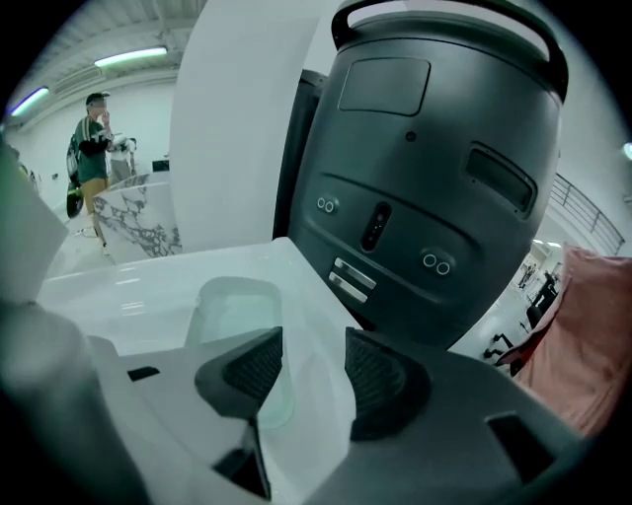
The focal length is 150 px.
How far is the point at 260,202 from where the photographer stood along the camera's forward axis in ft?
1.120

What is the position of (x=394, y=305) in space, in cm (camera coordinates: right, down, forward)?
(14.9, 9.2, 25.5)

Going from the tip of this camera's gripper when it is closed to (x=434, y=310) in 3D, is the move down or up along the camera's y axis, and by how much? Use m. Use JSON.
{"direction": "down", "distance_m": 0.040}

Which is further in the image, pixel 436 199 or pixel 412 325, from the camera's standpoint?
pixel 412 325

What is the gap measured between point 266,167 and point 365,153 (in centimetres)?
21.4

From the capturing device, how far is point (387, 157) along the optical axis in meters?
0.200

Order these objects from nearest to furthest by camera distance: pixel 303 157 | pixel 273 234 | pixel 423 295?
pixel 423 295 → pixel 303 157 → pixel 273 234

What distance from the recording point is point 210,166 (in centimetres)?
23.5

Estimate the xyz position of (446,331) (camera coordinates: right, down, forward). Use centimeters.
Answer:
(23.5, 13.5, 19.8)

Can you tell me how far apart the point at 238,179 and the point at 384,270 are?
13.81 inches

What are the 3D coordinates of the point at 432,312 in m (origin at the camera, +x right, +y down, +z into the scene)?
(0.203, 0.097, 0.212)

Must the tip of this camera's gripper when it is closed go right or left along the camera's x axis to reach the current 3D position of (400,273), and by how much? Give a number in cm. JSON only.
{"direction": "right", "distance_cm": 15.4}

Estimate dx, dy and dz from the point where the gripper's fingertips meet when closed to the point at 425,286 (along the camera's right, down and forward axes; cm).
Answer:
(19.0, -0.2, 10.8)

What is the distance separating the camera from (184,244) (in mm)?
283

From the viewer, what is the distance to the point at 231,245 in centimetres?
35.6

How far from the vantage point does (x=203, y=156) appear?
21.7cm

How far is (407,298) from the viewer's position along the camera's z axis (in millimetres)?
237

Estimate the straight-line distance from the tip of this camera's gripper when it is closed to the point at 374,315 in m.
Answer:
0.234

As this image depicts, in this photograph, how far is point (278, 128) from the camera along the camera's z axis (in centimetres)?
25.9

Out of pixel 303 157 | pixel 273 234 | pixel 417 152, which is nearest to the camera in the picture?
pixel 417 152

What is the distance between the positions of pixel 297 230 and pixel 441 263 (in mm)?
330

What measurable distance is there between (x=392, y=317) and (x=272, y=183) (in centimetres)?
39.5

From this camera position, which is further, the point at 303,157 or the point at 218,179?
the point at 303,157

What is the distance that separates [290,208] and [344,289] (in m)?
0.260

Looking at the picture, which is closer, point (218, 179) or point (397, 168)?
point (397, 168)

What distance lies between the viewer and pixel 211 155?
22.5 centimetres

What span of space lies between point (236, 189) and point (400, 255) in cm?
35.4
